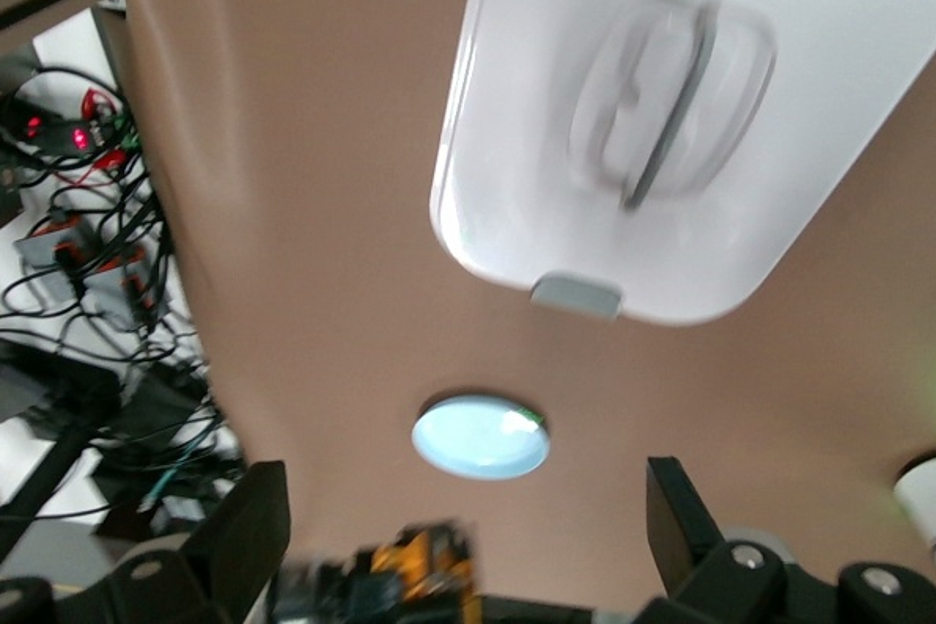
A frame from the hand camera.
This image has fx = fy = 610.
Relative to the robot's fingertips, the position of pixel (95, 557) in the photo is lower.
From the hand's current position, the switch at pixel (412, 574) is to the left.
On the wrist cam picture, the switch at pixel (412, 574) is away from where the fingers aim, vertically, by 8.8 cm down.
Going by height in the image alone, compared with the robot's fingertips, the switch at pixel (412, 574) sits lower.
